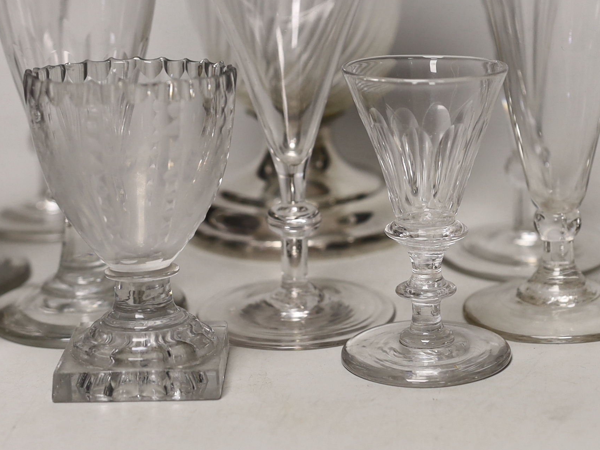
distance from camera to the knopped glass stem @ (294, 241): 64.0 centimeters
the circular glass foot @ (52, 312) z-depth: 64.4 centimeters
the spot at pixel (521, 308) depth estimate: 63.7 centimeters
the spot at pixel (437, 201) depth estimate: 58.5 centimeters
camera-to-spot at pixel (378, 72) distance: 59.1 centimeters
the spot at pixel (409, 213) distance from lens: 58.7 centimeters
